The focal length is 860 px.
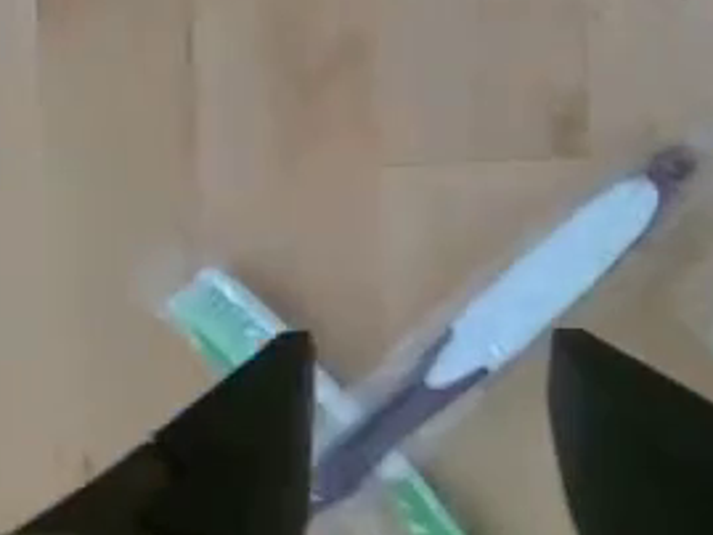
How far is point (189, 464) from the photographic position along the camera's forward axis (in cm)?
7.2

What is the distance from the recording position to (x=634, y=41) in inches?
6.90

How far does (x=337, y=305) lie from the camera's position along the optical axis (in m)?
0.202

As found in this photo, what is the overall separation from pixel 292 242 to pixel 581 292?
67mm

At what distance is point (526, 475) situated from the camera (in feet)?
0.627

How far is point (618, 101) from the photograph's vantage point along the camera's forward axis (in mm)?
177

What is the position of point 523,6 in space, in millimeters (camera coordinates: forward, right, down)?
(182, 36, -56)

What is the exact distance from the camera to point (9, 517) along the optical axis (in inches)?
9.42

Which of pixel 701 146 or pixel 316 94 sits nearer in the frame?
pixel 701 146

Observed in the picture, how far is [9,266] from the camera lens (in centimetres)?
23.2

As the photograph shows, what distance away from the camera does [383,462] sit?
0.201 meters

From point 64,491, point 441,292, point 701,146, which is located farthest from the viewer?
point 64,491

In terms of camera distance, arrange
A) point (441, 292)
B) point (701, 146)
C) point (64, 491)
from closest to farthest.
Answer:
point (701, 146) → point (441, 292) → point (64, 491)

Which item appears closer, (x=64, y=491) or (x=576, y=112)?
(x=576, y=112)

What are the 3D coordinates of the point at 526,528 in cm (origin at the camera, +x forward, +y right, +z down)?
(19.2, 3.7, 5.7)

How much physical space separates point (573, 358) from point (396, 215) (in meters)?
0.101

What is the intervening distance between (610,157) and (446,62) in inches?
1.62

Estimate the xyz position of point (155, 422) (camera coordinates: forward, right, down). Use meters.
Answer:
(0.221, -0.051, 0.039)

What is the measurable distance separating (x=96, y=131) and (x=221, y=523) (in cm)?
17.5

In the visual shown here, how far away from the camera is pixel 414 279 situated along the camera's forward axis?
195 millimetres

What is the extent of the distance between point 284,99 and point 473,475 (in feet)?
0.316

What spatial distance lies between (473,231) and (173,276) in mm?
77
